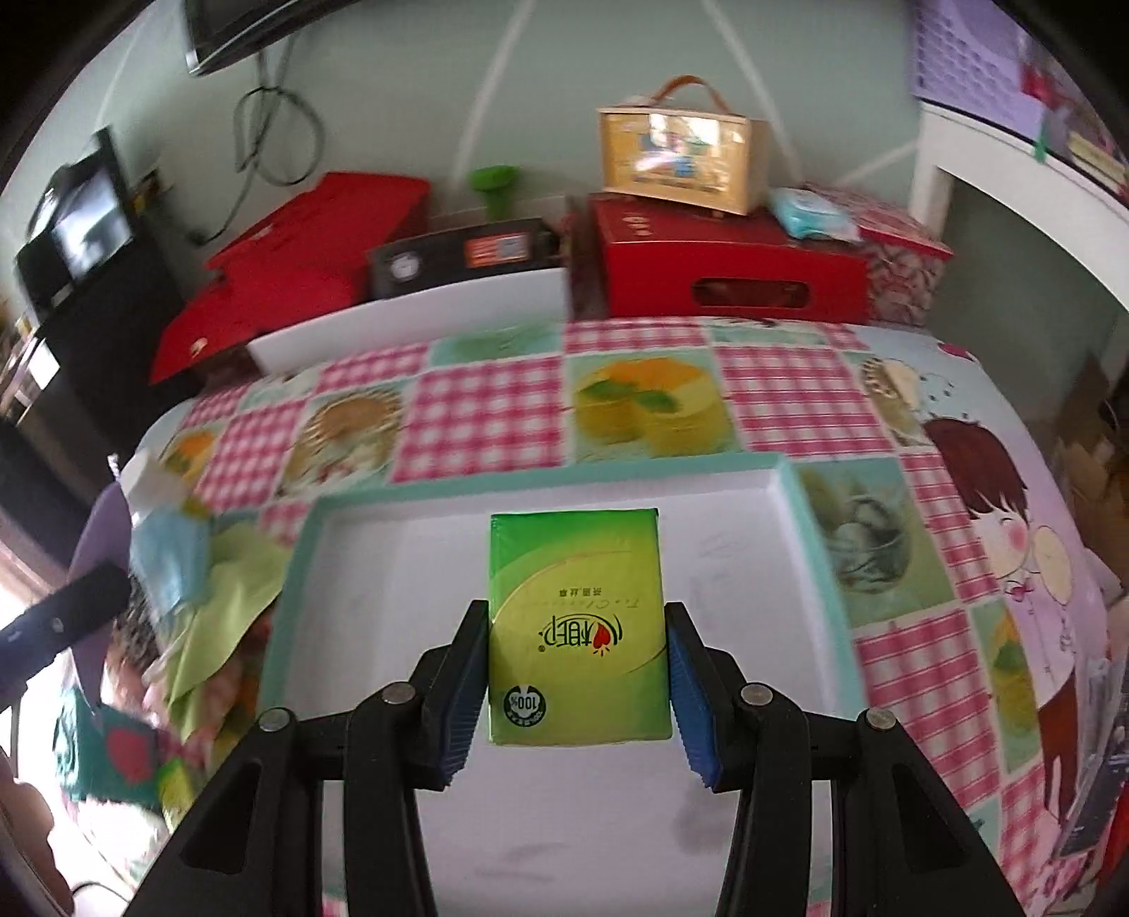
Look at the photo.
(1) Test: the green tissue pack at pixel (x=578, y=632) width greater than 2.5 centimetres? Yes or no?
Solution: yes
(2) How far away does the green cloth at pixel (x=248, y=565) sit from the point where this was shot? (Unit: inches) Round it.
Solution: 9
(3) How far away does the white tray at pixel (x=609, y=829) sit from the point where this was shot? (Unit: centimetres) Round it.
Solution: 15
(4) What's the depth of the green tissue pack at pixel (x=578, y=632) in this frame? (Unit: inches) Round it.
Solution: 4
